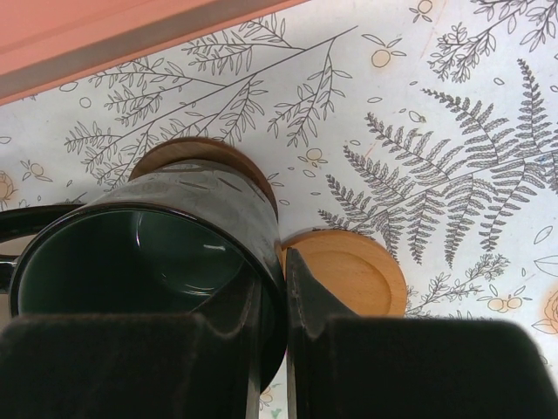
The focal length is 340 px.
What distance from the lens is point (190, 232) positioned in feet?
0.578

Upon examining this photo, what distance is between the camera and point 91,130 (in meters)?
0.191

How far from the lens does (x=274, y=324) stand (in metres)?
0.116

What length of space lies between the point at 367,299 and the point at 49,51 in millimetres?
203

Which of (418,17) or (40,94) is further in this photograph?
(40,94)

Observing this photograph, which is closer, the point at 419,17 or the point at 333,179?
the point at 419,17

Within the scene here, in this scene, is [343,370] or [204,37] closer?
[343,370]

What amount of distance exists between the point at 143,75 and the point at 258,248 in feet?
0.404

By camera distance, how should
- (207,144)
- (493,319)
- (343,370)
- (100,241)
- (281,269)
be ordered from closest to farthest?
(343,370), (281,269), (100,241), (207,144), (493,319)

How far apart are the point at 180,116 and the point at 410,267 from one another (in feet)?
0.513

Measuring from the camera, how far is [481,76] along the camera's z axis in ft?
0.528

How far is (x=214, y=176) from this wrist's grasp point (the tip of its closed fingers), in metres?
0.044

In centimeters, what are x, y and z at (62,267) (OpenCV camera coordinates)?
(-8.1, 2.0, 12.7)

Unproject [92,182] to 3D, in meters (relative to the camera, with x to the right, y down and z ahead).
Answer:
(-0.111, -0.018, 0.203)

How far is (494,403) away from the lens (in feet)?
0.096

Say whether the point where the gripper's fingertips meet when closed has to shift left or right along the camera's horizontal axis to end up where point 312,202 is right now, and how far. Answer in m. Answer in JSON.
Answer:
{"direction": "right", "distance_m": 0.020}

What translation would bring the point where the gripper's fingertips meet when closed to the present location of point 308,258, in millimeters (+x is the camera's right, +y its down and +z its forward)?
(18, 7, 52)

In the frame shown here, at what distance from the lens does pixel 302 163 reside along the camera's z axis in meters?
0.186

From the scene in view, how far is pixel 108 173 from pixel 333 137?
0.131 meters

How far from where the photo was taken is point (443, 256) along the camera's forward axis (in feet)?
0.650

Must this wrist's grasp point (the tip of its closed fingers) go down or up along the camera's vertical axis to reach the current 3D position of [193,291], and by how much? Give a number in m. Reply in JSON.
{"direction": "down", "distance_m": 0.023}

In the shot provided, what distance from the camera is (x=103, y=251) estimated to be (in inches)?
5.97

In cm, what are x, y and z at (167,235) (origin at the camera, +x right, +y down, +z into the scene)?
(-5.7, 1.1, 17.6)

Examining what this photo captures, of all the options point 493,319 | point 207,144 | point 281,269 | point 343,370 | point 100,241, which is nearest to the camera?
point 343,370

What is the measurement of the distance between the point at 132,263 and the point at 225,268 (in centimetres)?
4.6

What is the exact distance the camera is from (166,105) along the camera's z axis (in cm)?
18.1

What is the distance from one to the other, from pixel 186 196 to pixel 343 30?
11.2 centimetres
